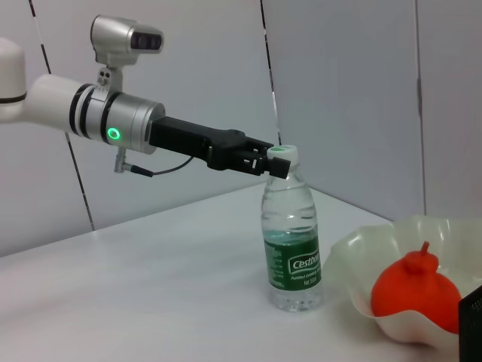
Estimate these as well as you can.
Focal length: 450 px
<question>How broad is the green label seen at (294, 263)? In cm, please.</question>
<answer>Just about 5.6 cm.</answer>
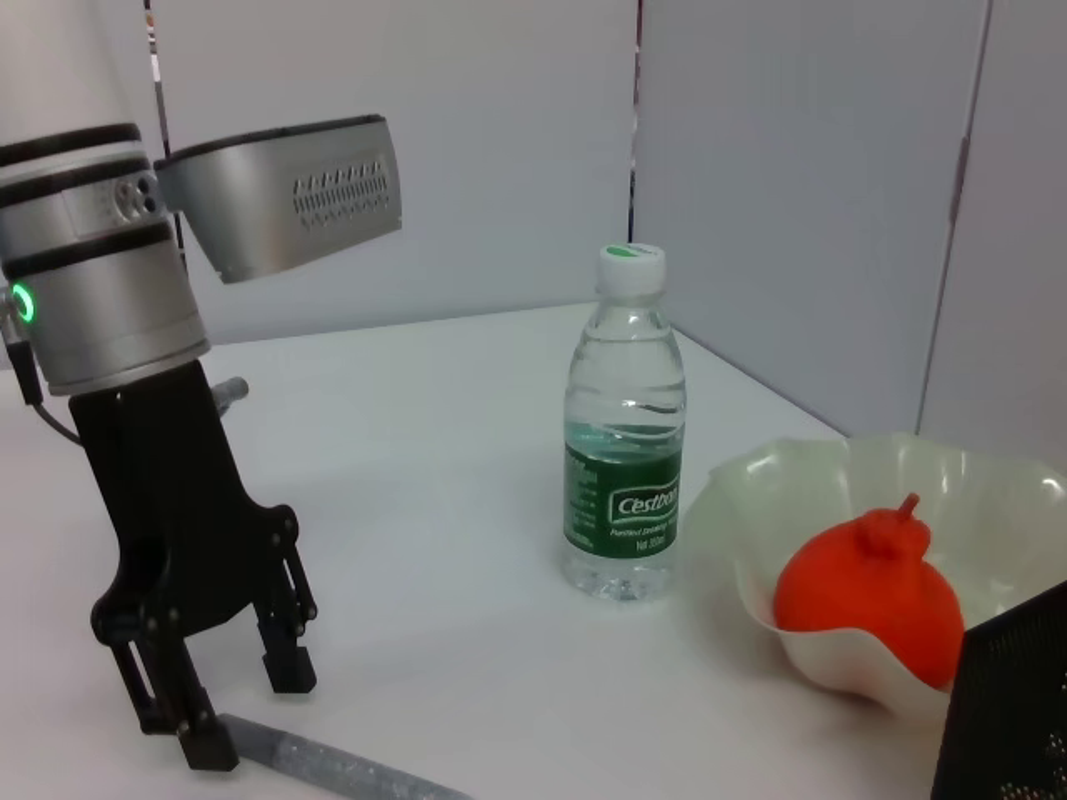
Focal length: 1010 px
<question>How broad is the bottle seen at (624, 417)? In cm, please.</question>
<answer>Just about 5.6 cm.</answer>
